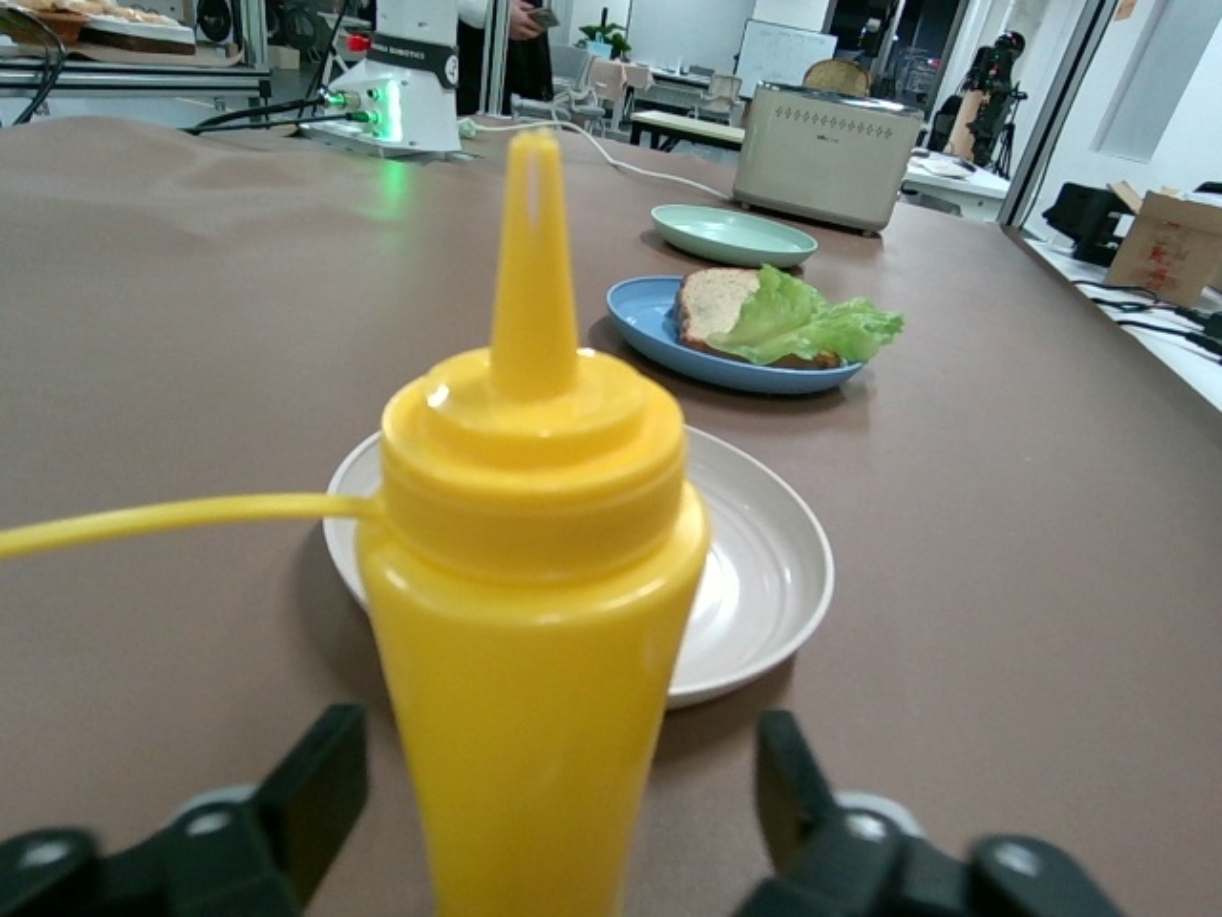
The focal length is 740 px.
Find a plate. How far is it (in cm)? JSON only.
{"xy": [770, 572], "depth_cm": 29.9}
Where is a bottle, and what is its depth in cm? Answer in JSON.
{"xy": [531, 553], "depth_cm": 8.0}
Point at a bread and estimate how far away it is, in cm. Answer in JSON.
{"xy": [711, 297], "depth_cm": 57.4}
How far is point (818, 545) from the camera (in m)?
0.299
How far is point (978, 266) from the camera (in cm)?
106.5
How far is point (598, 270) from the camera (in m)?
0.699
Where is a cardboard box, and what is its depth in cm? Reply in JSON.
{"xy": [1169, 256], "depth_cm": 111.7}
